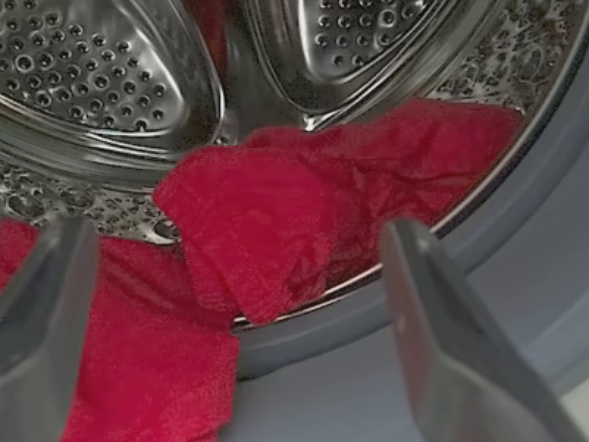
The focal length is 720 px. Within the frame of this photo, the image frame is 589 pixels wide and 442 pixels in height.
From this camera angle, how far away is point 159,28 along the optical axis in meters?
0.494

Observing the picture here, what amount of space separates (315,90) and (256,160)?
25.7 centimetres

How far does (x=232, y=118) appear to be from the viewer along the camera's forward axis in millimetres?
537

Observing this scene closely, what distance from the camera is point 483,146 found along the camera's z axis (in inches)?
12.09

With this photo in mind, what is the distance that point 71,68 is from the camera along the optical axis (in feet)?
1.670

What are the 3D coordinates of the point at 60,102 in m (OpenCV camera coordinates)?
(-0.171, -0.087, 0.519)

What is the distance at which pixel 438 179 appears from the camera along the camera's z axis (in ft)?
1.014

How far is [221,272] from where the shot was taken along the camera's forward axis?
28.1 centimetres

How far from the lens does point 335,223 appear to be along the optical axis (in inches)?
11.16

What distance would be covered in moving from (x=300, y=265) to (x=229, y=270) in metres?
0.027

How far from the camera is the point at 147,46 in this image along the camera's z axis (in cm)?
50.1

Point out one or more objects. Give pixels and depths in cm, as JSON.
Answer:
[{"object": "drum", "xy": [3, 2], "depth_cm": 47.7}]

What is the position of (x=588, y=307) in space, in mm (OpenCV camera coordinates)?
(73, 22, 184)
